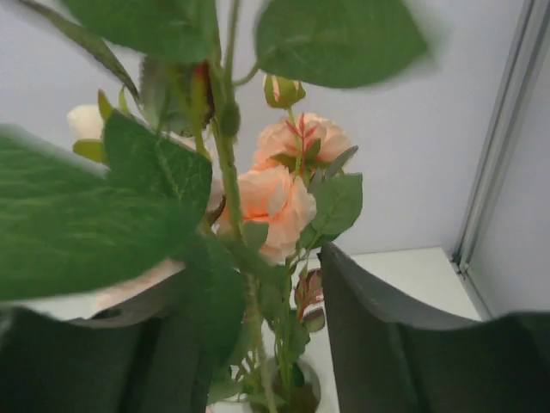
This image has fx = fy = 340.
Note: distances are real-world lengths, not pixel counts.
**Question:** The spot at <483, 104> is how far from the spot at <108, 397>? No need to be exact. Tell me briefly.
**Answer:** That's roughly 59 centimeters.

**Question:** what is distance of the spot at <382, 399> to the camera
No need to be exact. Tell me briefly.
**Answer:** About 8 centimeters from the camera.

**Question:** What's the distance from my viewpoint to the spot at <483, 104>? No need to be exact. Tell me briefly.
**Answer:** 50 centimeters from the camera.

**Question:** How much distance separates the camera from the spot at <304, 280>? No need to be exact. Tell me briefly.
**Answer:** It's 24 centimeters away.

